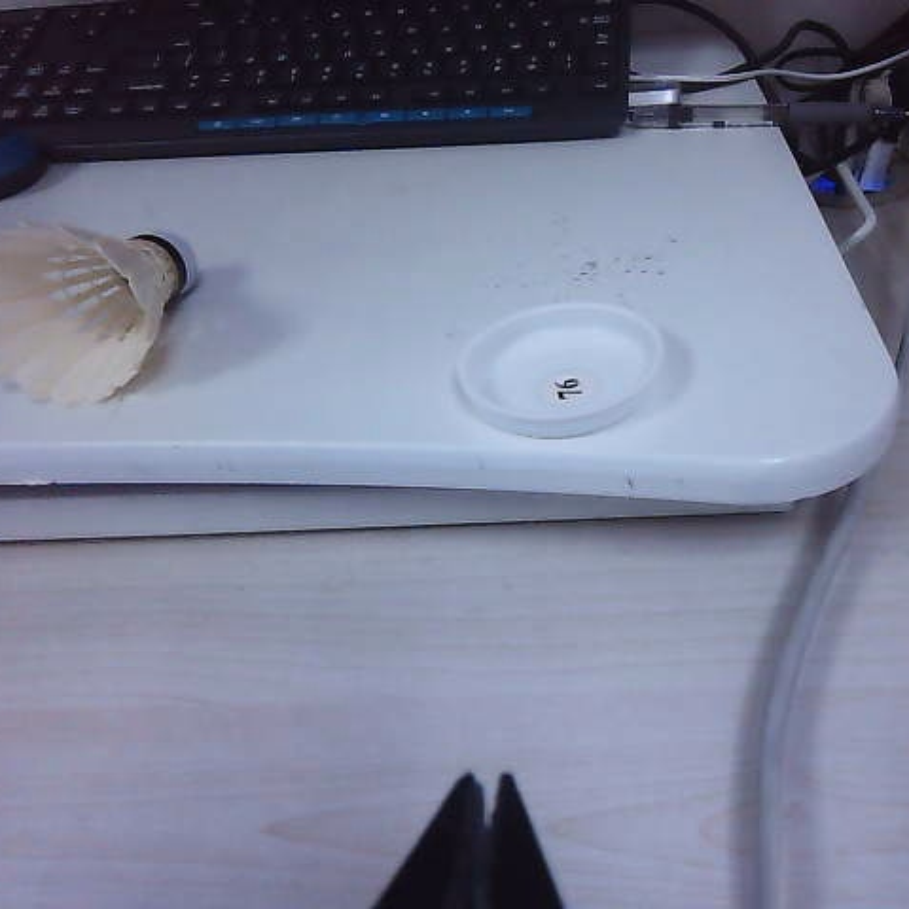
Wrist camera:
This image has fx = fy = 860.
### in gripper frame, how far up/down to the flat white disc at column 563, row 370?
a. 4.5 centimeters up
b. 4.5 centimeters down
b

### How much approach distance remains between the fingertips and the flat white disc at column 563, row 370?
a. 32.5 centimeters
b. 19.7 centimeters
b

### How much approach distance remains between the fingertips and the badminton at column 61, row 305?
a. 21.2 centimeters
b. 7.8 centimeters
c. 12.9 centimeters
a

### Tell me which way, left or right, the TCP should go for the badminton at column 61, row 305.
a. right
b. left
b

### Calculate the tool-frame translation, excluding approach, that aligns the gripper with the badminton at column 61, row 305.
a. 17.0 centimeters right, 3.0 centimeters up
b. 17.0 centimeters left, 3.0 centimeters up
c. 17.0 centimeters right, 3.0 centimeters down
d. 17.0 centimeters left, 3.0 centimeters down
d

